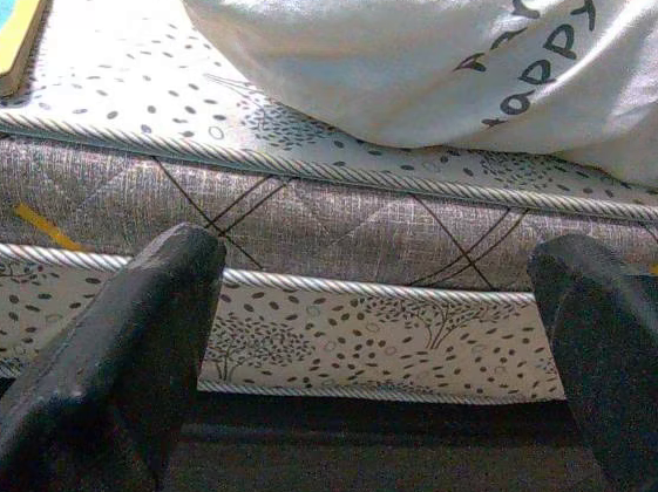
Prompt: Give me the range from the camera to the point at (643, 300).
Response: Roughly 2.8 in from the viewpoint.

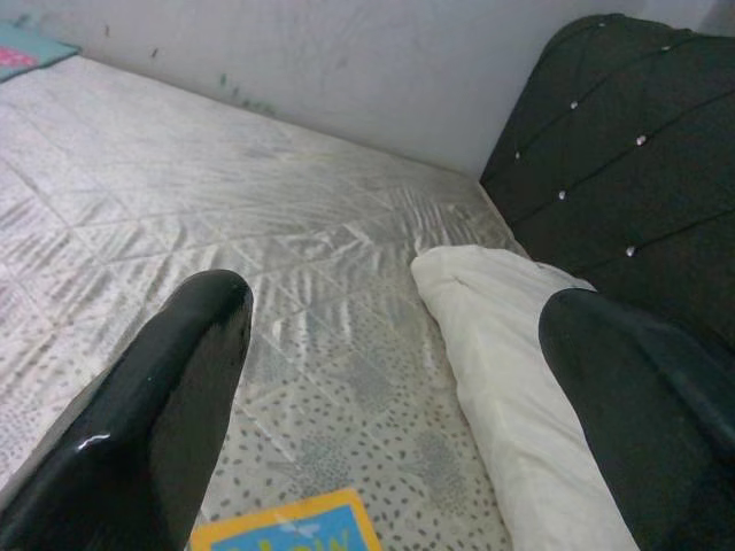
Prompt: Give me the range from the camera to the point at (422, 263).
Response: Roughly 33.2 in from the viewpoint.

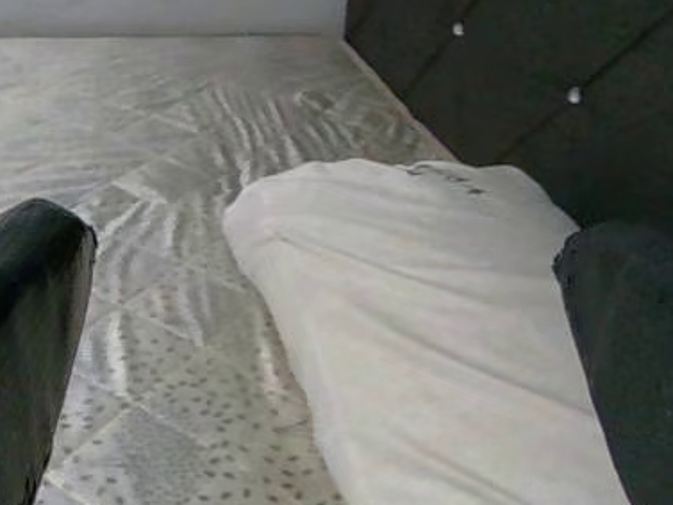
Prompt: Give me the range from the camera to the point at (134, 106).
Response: Roughly 43.1 in from the viewpoint.

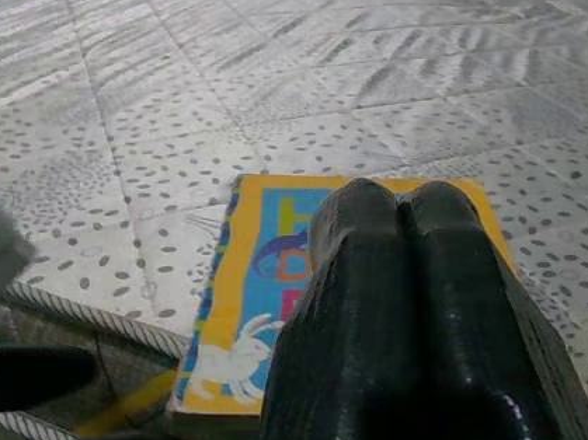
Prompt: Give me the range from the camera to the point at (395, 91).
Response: Roughly 21.2 in from the viewpoint.

